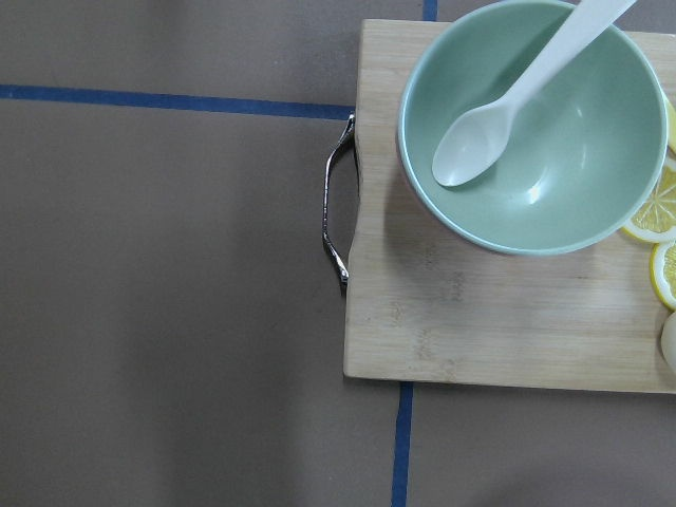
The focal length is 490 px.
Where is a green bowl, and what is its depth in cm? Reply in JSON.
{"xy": [578, 168], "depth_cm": 28.9}
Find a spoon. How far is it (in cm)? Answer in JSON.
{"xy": [472, 143], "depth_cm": 29.2}
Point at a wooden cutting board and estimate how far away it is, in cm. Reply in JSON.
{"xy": [445, 308], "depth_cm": 32.1}
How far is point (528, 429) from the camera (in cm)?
32.8
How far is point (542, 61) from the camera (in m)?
0.262
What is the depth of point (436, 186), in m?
0.296
